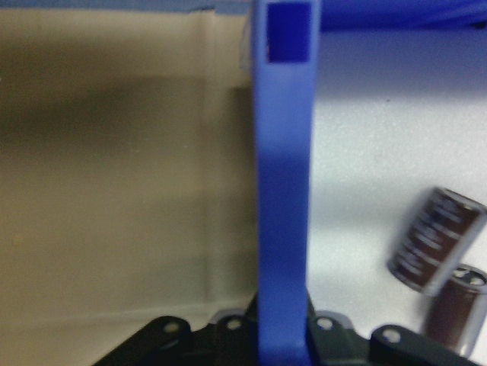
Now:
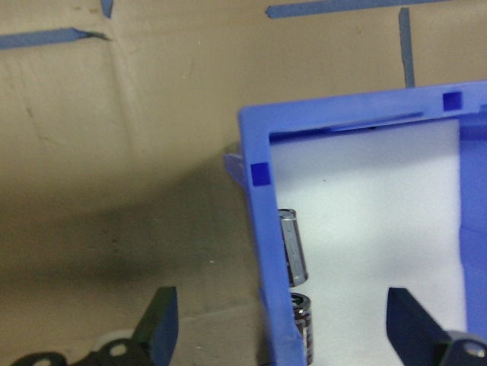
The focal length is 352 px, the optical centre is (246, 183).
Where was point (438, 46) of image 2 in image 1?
out of view
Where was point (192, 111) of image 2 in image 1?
out of view
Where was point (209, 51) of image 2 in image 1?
out of view
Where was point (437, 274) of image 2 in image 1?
out of view
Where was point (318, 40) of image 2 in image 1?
out of view
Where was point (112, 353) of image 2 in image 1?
on the gripper
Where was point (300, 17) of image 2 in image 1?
out of view
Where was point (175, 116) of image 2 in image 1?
out of view
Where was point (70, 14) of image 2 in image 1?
out of view
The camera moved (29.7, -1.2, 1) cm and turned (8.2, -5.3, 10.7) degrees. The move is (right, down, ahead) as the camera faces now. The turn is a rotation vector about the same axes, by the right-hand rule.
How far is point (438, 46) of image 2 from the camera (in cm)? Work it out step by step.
Same point in image 1: out of view, so can't triangulate
Depth ≈ 30.6 cm
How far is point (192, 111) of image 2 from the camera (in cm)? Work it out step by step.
Same point in image 1: out of view, so can't triangulate
Depth ≈ 28.8 cm
